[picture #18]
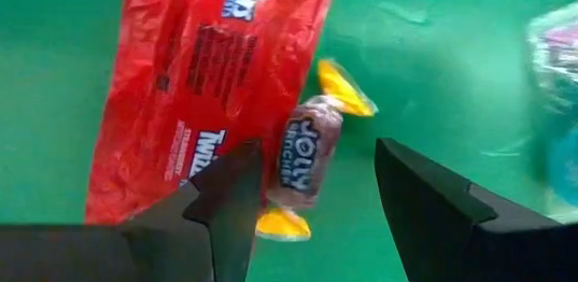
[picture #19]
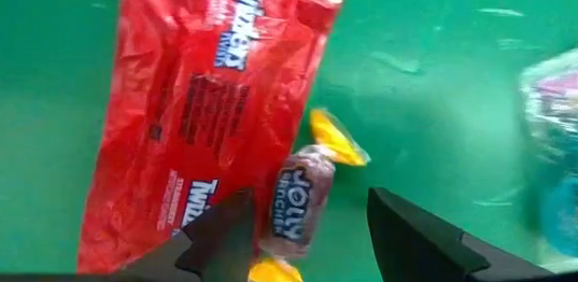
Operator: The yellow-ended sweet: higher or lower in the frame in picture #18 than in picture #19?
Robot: higher
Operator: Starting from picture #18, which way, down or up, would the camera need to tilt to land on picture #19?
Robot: up
